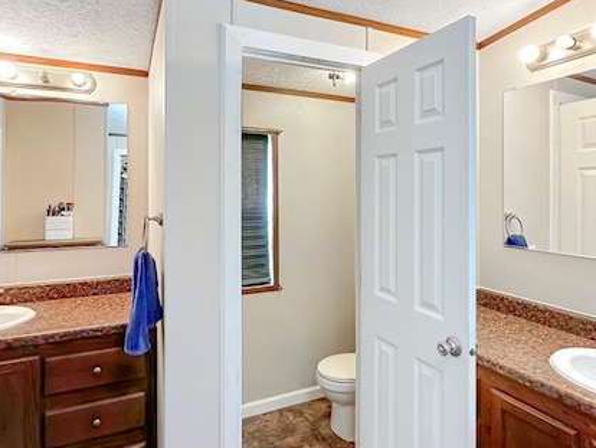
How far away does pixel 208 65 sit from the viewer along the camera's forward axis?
145 centimetres

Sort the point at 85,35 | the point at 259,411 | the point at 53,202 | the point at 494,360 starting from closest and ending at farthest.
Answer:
the point at 494,360
the point at 85,35
the point at 53,202
the point at 259,411

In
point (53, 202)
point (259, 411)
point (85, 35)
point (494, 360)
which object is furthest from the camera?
point (259, 411)

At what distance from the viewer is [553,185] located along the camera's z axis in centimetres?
182

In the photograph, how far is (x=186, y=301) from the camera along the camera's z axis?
1504 mm

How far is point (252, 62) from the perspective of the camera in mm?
2272

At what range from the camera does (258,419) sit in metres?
2.79

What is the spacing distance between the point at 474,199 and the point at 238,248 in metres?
0.88

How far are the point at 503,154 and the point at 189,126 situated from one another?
163 centimetres

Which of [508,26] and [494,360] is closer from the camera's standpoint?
[494,360]

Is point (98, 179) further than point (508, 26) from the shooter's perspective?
Yes

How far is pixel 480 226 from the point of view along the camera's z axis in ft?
7.40

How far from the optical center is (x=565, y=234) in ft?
5.92

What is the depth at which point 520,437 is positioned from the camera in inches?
59.0

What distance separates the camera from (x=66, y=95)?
7.33ft

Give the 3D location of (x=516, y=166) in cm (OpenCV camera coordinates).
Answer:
(112, -31, 199)

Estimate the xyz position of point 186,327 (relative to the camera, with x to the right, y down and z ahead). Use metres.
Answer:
(-0.42, 0.38, 1.52)

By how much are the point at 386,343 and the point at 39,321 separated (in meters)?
1.59

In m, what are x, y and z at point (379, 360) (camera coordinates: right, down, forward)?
(0.36, 0.60, 1.83)

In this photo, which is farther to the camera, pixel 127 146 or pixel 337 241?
pixel 337 241

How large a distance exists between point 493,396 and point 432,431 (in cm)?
28

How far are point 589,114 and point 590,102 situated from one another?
49 mm

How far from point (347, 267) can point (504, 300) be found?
1200 millimetres
